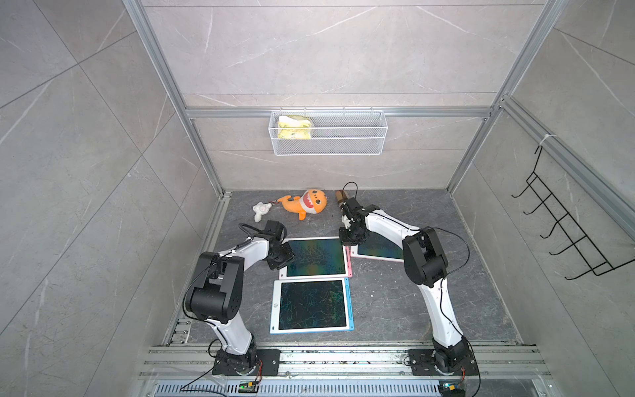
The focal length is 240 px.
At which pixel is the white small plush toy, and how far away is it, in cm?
(260, 209), 110.0 cm
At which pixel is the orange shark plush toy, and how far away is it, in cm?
(312, 201), 106.9 cm
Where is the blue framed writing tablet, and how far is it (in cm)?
(301, 305), 86.0 cm
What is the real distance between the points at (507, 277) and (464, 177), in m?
0.49
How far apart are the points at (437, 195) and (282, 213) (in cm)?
78.3
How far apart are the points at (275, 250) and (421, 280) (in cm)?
41.4
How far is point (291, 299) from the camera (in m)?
0.88
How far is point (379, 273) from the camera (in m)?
0.94
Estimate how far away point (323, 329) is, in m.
0.82
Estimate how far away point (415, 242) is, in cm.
59.3
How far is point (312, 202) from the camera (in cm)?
106.8
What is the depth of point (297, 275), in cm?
94.5
